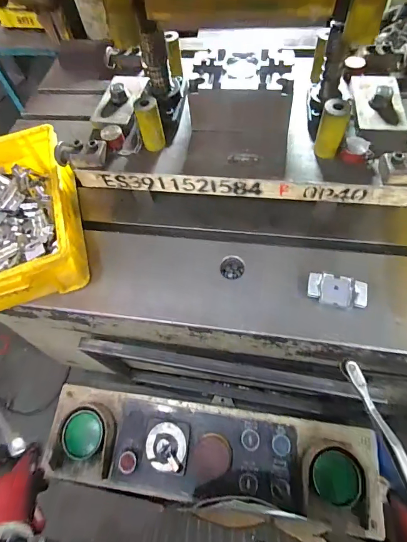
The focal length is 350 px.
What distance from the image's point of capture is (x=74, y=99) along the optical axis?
1.027 m

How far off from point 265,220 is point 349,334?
0.824 ft

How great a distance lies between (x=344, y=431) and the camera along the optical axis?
25.28 inches

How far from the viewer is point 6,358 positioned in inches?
61.09

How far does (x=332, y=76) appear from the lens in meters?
0.554

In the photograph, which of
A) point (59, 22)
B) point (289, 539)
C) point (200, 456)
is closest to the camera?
point (289, 539)

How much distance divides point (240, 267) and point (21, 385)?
1.324 metres

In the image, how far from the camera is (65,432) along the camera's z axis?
659 millimetres

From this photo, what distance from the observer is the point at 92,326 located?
704 mm

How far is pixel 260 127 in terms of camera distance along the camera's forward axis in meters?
0.606

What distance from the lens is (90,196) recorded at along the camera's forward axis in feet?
2.393

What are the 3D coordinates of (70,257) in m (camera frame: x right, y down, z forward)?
(-0.223, -0.029, 0.579)

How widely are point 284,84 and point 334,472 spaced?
0.620 meters

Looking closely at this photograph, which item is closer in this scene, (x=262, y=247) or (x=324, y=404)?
(x=262, y=247)

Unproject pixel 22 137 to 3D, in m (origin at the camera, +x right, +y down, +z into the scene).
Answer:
(-0.376, -0.281, 0.672)

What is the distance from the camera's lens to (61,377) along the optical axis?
1605 mm

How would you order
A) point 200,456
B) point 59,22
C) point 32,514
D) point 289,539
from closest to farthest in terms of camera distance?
1. point 289,539
2. point 32,514
3. point 200,456
4. point 59,22

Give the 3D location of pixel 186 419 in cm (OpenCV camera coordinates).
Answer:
(-3.2, 25.2, 67.5)

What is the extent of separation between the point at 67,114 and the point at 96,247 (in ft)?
2.039

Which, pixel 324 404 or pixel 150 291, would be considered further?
pixel 324 404

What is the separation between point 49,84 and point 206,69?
26.77 inches

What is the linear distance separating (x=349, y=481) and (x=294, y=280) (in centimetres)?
30.7

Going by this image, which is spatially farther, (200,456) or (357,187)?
(200,456)
